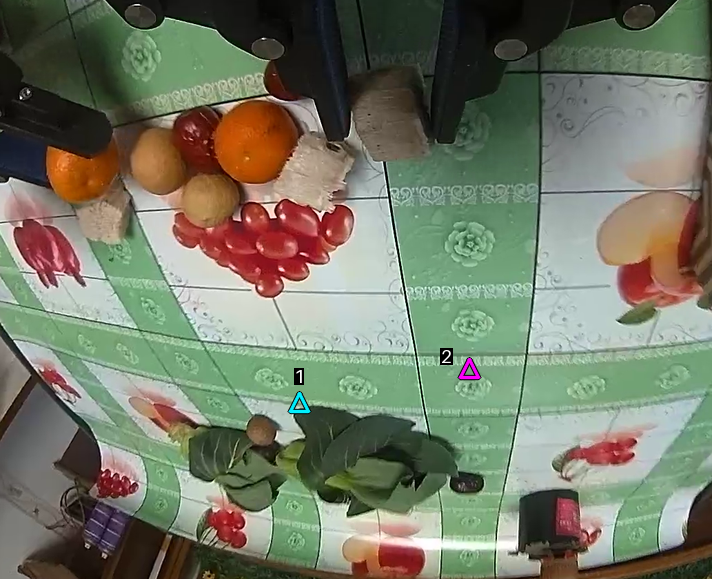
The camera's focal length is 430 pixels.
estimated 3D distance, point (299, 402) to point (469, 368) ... 123 millimetres
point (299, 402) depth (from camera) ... 285 millimetres
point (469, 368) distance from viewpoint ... 222 millimetres
